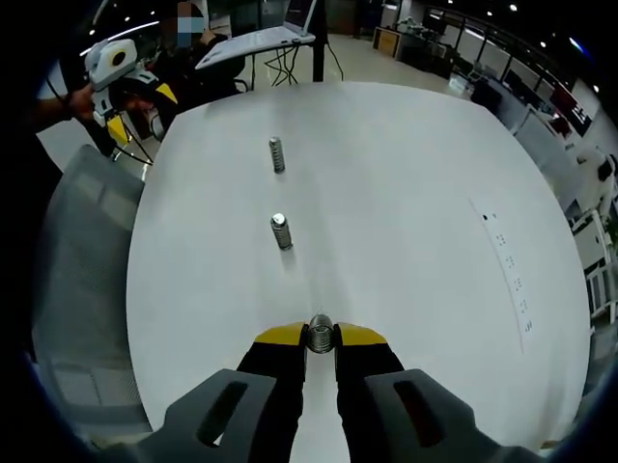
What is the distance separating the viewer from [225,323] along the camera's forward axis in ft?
0.621

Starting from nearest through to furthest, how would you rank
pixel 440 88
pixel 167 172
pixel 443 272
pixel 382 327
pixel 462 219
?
1. pixel 382 327
2. pixel 443 272
3. pixel 462 219
4. pixel 167 172
5. pixel 440 88

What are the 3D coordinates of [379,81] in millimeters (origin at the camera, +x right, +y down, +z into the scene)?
(888, -2171, 2171)

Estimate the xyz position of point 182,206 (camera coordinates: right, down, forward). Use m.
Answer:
(-0.200, -0.043, 0.254)

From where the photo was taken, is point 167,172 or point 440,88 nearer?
point 167,172

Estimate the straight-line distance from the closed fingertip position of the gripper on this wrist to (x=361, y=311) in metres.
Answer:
0.089

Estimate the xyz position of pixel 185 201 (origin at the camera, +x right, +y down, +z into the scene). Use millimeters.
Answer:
(-196, -52, 259)

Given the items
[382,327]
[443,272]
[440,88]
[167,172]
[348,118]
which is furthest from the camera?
[440,88]

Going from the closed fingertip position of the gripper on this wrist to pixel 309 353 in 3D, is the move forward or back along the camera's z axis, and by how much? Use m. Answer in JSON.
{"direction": "forward", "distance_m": 0.055}

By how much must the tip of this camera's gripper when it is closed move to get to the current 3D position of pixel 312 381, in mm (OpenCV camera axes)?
(-8, 84, 41)

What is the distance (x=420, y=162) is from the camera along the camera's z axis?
0.306 meters

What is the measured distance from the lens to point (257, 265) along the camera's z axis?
0.220 metres

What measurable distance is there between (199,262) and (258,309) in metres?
0.095

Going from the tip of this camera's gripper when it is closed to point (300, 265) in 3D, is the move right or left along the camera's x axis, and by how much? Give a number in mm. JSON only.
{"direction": "left", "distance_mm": 21}

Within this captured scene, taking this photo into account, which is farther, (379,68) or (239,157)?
(379,68)

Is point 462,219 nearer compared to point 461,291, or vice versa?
point 461,291

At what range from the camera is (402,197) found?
26.9 cm

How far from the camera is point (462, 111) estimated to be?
1.498 feet

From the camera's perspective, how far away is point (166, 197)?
0.263m

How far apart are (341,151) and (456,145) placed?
286mm

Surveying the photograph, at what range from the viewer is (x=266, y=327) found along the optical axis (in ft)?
0.625

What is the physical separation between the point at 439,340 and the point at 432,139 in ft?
1.230

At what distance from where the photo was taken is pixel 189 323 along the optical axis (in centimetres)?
18.5

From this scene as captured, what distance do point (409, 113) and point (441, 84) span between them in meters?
4.120

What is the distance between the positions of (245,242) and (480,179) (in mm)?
437

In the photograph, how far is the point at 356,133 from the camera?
331mm

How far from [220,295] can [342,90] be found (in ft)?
1.708
